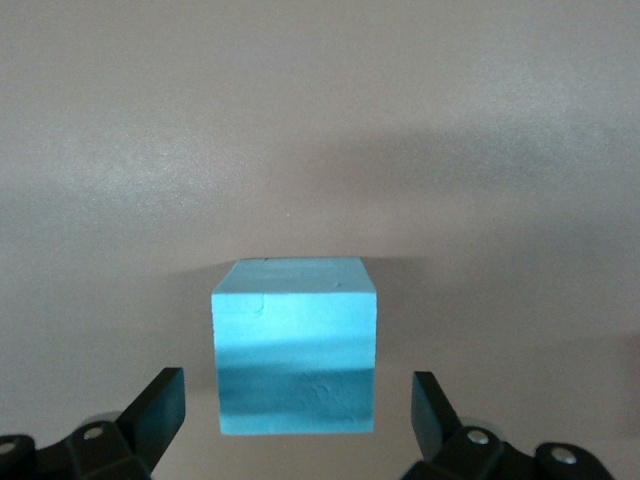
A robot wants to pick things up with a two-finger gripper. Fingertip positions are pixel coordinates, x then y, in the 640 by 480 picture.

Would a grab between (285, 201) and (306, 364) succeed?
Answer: No

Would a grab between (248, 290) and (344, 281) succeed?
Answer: No

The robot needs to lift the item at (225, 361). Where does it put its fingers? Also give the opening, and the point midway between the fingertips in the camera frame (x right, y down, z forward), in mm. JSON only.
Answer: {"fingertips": [[209, 333], [389, 331]], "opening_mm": 81, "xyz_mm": [-11, 40, 174]}

